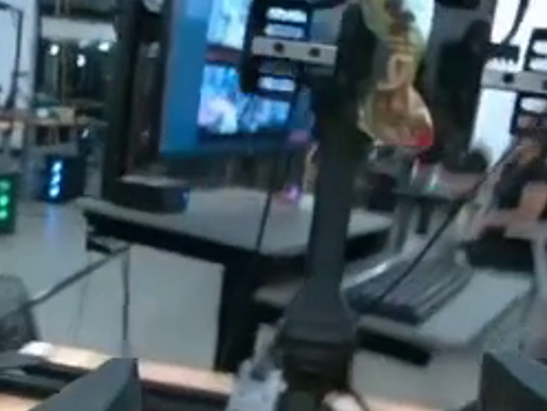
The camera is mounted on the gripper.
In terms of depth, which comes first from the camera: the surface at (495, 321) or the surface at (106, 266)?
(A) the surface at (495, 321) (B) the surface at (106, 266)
(A)
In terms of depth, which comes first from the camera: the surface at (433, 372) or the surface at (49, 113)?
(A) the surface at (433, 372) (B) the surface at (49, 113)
(A)
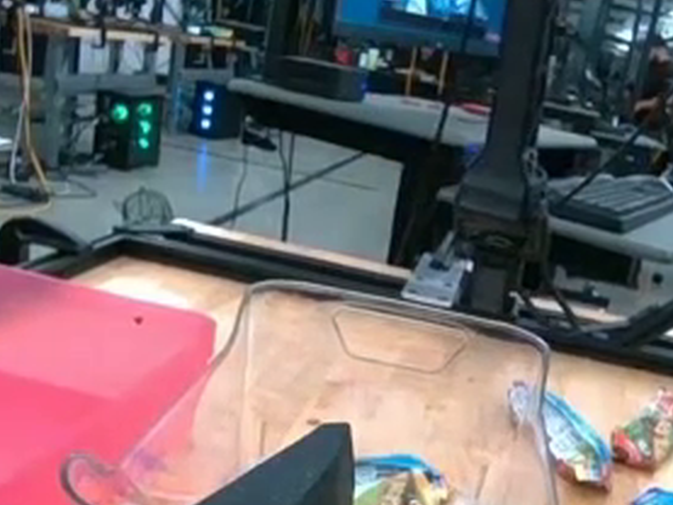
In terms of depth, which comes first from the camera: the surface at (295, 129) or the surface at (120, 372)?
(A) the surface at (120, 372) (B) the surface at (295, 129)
(A)
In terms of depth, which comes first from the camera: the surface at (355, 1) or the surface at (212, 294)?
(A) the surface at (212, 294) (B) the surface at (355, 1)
(A)
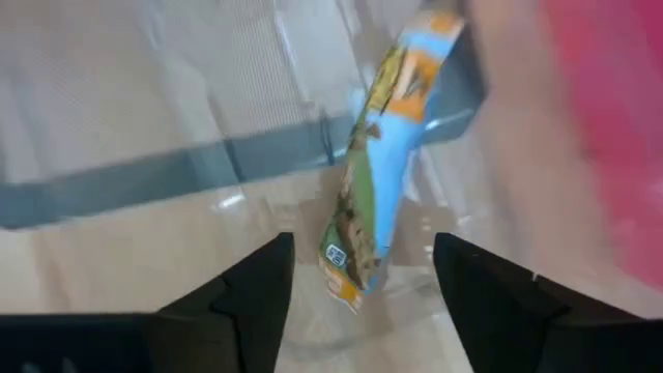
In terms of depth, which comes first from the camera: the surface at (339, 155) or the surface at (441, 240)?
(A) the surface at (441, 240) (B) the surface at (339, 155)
(A)
